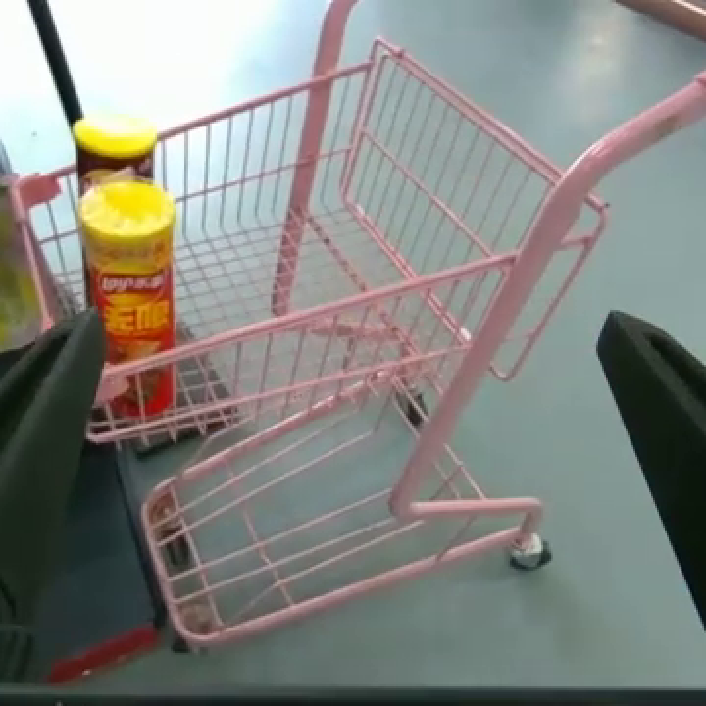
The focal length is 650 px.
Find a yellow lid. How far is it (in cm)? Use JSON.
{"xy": [112, 136], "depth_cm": 53.9}
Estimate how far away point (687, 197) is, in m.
1.85
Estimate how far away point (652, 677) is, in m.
1.04
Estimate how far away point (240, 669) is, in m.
1.04
